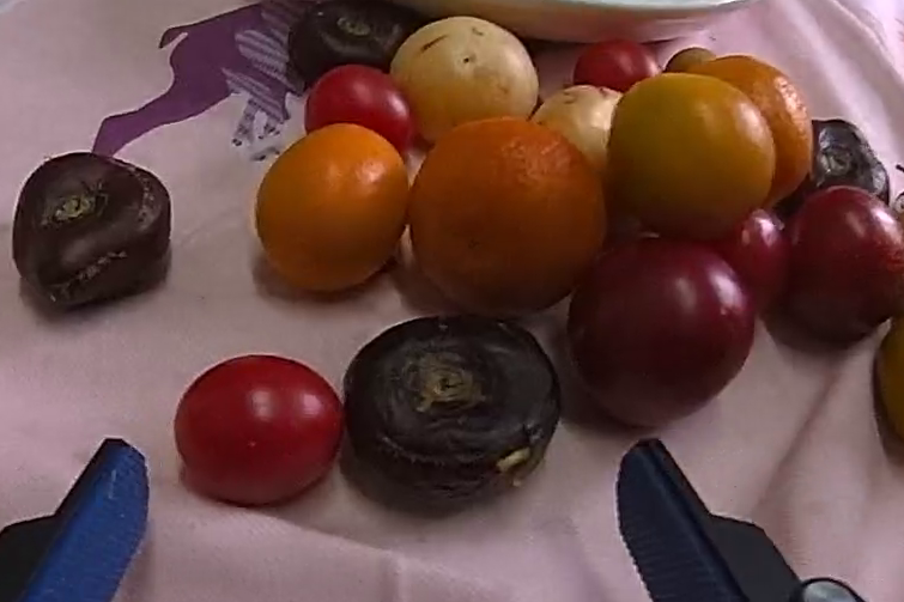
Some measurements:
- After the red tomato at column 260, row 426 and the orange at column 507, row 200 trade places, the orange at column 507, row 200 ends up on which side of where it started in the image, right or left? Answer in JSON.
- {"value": "left"}
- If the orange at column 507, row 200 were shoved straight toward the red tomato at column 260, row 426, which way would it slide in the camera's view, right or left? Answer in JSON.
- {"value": "left"}
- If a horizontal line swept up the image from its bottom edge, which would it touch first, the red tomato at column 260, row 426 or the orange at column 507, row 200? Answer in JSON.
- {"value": "the red tomato"}
